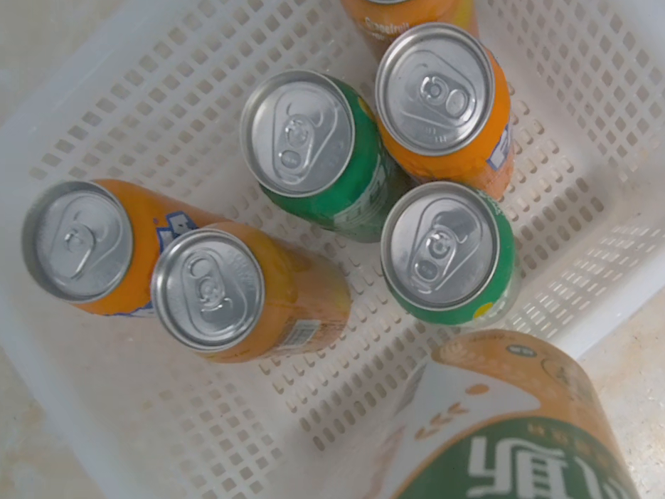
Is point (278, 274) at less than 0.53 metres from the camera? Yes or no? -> Yes
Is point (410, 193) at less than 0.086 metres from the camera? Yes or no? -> No
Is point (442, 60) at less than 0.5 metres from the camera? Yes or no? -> Yes
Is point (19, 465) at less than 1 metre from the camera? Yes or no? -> Yes
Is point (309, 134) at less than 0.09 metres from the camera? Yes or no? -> No
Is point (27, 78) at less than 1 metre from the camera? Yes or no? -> Yes
